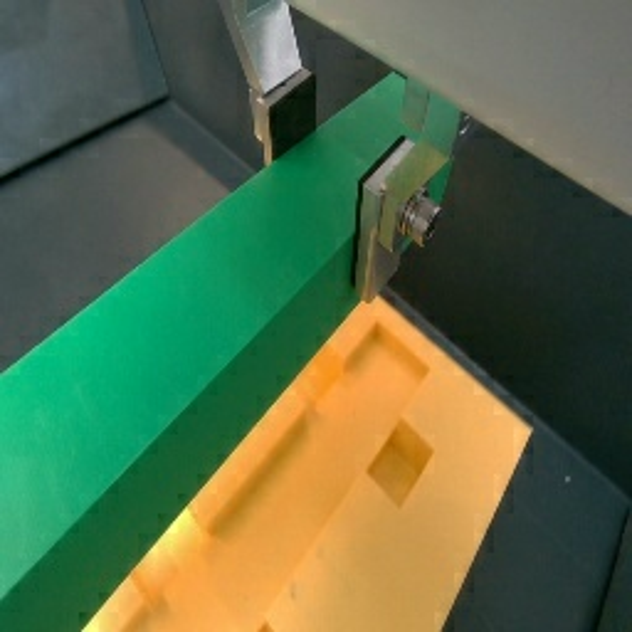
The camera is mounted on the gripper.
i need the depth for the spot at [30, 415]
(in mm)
About 85 mm.

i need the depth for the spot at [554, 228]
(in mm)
About 237 mm.

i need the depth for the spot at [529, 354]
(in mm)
About 272 mm.

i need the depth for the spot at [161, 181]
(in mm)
About 394 mm.

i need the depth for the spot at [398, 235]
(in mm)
About 113 mm.

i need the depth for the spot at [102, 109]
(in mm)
About 429 mm.

